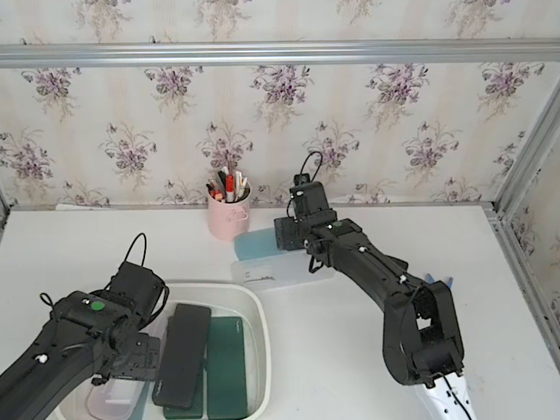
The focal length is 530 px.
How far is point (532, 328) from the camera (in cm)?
103.8
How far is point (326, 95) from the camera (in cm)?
106.9
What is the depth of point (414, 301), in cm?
73.2
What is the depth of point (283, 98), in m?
1.073
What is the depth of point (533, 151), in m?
1.136
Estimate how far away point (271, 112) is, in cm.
109.7
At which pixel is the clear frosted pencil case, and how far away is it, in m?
(111, 402), 0.870 m
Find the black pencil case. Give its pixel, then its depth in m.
(182, 348), 0.961 m
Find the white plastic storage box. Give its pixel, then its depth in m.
(213, 339), 0.993 m
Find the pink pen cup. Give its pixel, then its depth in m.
(227, 220), 1.116 m
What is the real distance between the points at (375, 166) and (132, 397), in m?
0.735
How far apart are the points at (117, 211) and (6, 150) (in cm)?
26.9
